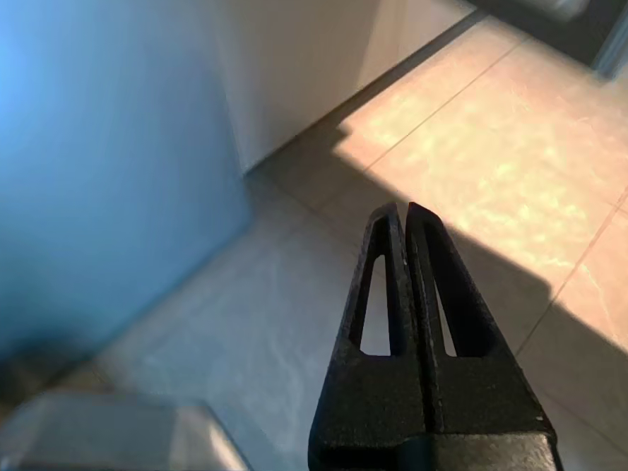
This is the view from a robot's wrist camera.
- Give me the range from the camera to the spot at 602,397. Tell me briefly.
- 949 mm from the camera.
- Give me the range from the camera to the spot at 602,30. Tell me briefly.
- 252 mm from the camera.
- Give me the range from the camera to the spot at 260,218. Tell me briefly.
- 1194 mm from the camera.
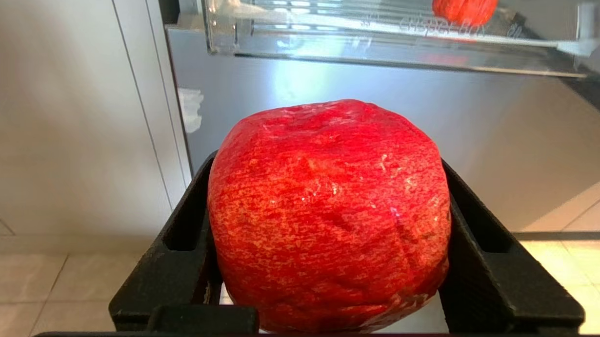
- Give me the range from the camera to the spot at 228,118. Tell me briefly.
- 564 mm from the camera.
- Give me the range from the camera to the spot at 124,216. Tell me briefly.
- 875 mm from the camera.
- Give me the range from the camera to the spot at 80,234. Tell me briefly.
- 916 mm from the camera.
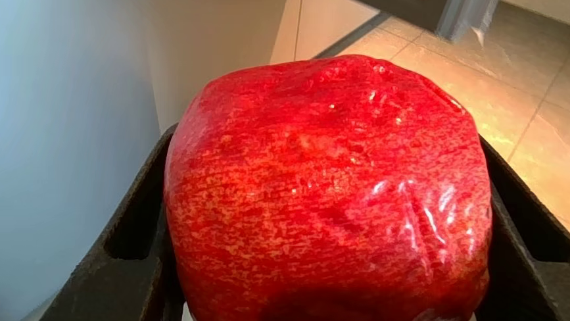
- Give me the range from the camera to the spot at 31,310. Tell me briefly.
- 950 mm from the camera.
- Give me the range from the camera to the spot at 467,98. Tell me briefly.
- 1679 mm from the camera.
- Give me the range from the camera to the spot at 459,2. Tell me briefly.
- 346 mm from the camera.
